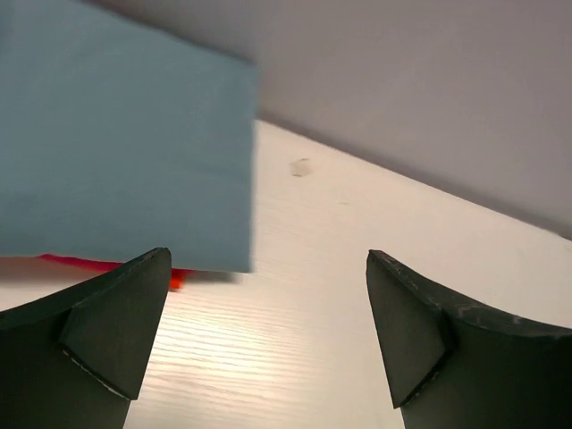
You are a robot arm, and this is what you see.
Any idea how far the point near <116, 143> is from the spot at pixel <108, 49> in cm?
About 9.3 centimeters, straight-line.

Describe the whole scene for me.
Two dark gripper fingers reach in from the bottom corners over a pale, light-coloured surface. A flat bluish-grey item with straight edges lies at the upper left, with a bit of red showing beneath it. A plain grey area runs across the top right.

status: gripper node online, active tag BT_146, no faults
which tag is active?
BT_146

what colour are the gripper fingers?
They're dark grey, close to black.

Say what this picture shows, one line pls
A wrist-camera view of an open gripper above a pale surface, with a flat, straight-edged item off to the left.

